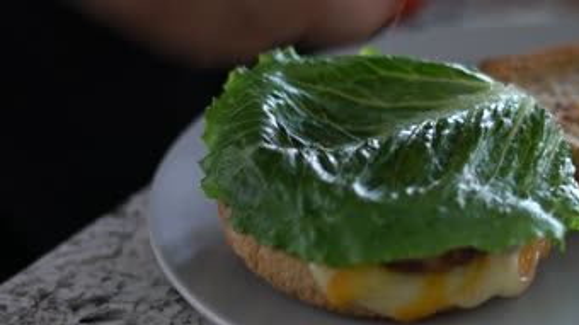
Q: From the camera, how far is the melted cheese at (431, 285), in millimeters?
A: Estimated at 428 millimeters.
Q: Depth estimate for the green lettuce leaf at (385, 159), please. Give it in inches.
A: The green lettuce leaf at (385, 159) sits about 17.5 inches away.
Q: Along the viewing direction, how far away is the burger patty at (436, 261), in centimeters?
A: About 42.6 centimeters.
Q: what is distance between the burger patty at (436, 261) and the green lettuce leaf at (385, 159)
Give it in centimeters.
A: Approximately 3.9 centimeters.
